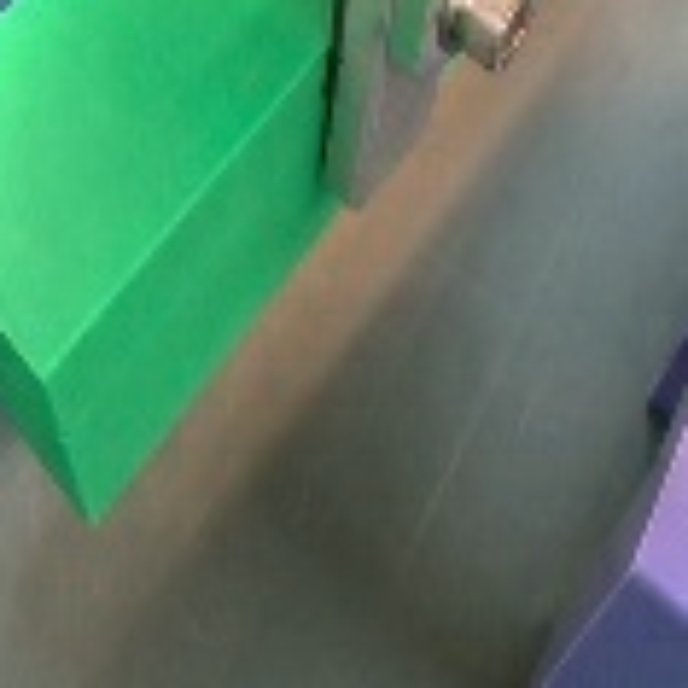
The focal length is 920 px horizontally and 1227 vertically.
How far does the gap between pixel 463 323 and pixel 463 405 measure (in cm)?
1.5

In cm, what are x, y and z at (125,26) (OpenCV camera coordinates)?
(-3.2, -3.5, 13.1)

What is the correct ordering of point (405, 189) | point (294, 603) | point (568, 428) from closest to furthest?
point (294, 603)
point (568, 428)
point (405, 189)

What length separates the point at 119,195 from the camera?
0.12 m

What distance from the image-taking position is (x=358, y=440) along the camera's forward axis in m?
0.20

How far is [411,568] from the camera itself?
7.34 inches

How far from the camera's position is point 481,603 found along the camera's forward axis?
0.609 feet

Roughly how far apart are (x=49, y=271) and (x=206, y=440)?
8.1 cm

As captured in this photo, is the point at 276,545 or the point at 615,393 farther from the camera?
the point at 615,393

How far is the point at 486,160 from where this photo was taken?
0.23 meters

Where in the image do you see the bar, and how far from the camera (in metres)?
(137, 131), 0.124 metres

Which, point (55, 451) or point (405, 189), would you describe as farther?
point (405, 189)

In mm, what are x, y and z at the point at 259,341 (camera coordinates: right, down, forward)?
(-19, -1, 203)

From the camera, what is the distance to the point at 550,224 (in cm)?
22.2

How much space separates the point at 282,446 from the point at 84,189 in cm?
8.3

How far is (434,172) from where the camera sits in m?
0.23

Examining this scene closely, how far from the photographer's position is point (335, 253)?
0.21 m

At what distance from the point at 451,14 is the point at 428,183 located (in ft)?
0.34
